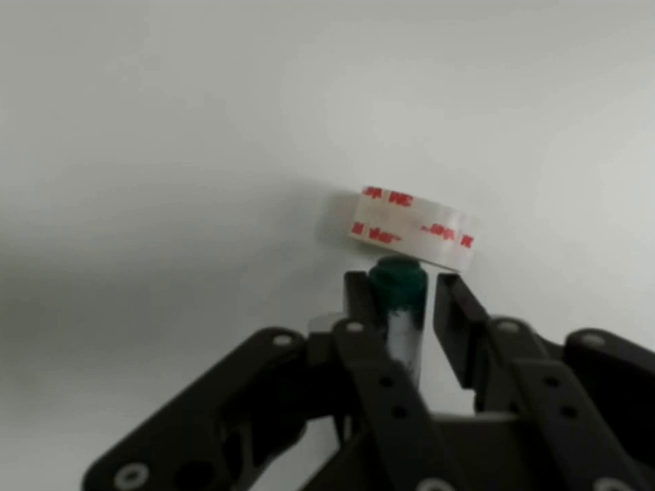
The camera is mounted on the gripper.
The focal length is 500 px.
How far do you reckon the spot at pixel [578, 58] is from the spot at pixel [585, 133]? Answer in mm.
30 mm.
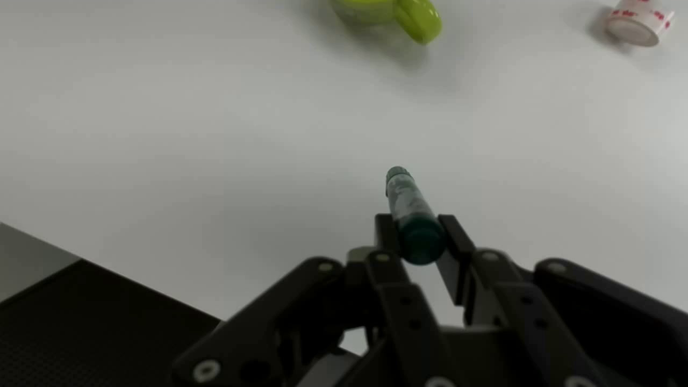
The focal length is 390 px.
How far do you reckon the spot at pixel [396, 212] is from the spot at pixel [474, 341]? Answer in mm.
82 mm.
